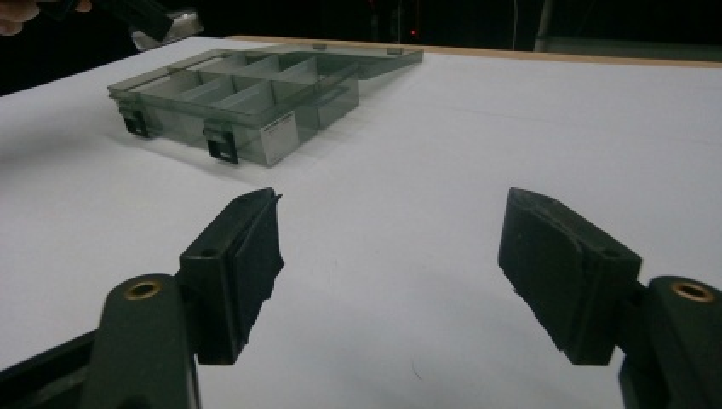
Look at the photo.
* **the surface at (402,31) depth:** 184.1 centimetres
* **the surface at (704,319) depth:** 5.6 centimetres
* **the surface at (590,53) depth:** 141.0 centimetres
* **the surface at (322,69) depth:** 34.7 centimetres
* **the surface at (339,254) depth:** 19.3 centimetres
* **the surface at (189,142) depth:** 30.8 centimetres
